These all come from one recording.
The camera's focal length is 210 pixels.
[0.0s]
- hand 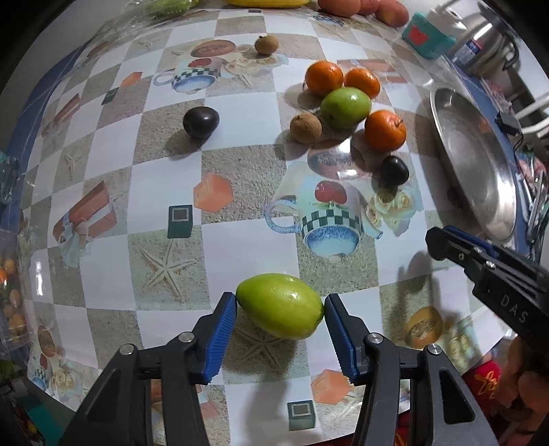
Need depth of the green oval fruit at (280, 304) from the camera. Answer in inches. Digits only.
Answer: 4.2
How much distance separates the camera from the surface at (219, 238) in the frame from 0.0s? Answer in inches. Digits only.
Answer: 5.8
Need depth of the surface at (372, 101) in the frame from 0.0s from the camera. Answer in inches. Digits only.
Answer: 6.8
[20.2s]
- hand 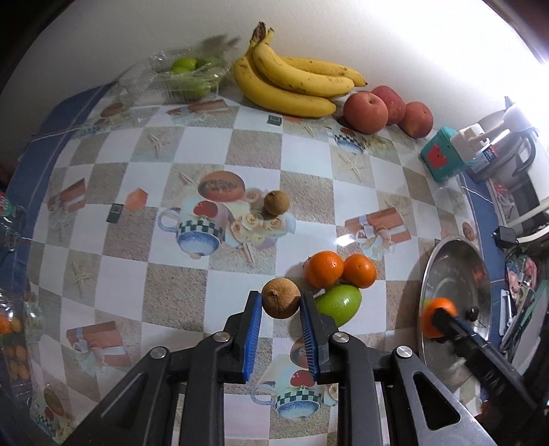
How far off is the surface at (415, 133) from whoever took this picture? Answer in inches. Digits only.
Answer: 12.4
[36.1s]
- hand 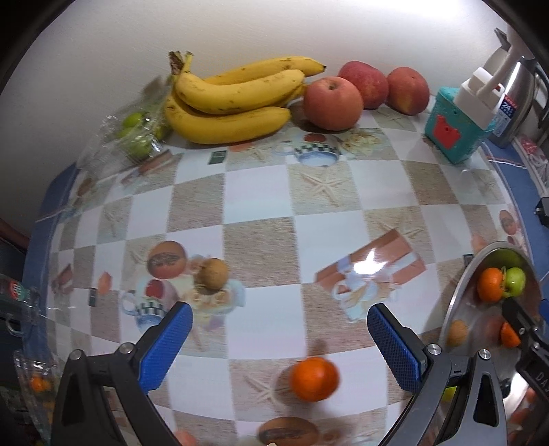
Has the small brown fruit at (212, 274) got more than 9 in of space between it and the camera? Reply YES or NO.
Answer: NO
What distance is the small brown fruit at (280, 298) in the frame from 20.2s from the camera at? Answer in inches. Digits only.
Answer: 4.8
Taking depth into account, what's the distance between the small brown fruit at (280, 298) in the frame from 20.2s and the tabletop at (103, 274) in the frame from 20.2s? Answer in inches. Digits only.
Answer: 7.9
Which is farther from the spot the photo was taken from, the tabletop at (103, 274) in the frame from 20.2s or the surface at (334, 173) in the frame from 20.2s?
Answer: surface at (334, 173) in the frame from 20.2s
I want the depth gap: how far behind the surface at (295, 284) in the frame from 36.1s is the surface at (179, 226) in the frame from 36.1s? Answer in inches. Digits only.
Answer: 1.2
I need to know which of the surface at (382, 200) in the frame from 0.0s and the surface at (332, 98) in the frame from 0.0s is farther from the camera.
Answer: surface at (382, 200) in the frame from 0.0s
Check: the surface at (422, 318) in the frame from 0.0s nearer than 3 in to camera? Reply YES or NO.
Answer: NO
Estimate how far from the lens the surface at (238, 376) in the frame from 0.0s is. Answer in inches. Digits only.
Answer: 5.4
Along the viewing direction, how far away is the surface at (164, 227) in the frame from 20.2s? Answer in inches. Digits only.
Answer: 7.9
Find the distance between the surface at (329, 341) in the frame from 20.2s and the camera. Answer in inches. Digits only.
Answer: 3.1
